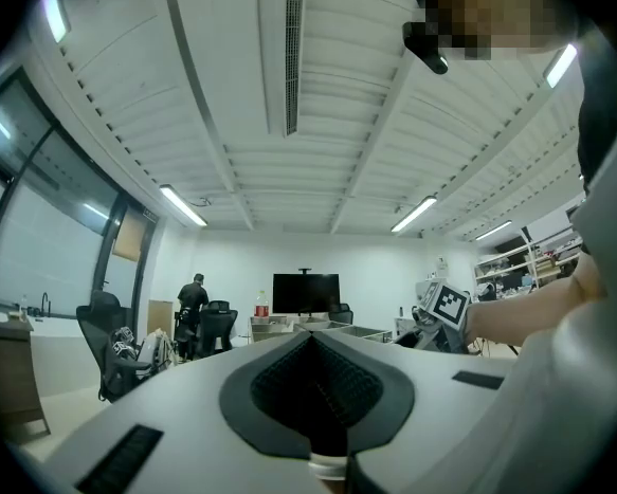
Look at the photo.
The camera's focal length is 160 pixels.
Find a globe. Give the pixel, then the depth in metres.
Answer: Not in frame.
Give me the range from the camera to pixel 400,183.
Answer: Roughly 2.3 meters.
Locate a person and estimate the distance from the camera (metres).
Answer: 192,298, 2.2 meters
